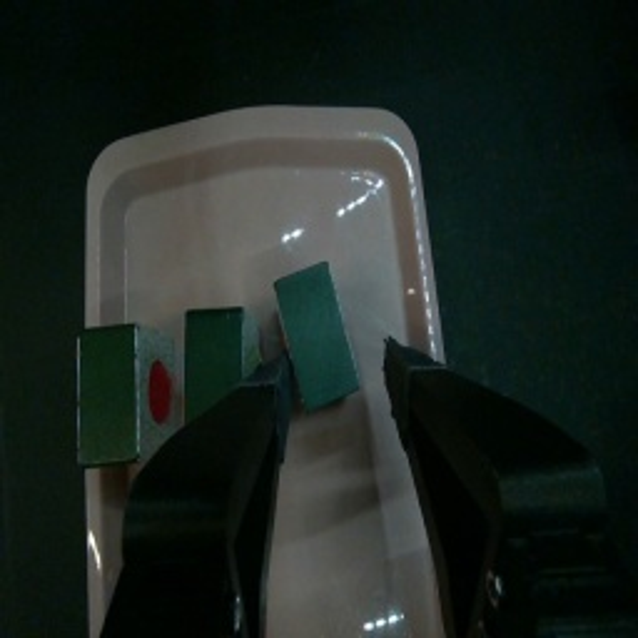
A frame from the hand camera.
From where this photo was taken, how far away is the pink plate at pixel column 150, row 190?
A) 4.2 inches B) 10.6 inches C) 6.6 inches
C) 6.6 inches
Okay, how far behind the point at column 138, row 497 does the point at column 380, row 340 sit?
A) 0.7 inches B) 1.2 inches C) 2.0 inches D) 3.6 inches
D) 3.6 inches
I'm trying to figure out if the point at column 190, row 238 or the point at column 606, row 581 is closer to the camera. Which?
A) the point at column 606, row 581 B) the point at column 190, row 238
A) the point at column 606, row 581
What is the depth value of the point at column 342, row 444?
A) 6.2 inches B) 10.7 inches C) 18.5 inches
A) 6.2 inches
